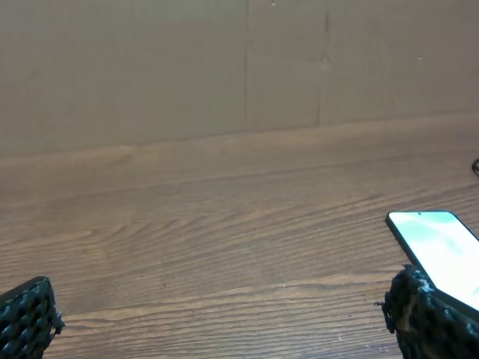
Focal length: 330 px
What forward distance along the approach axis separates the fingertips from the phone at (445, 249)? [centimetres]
18.9
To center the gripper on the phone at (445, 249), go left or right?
right
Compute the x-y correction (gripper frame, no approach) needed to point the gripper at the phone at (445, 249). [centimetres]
23.2 to the right / 13.2 down
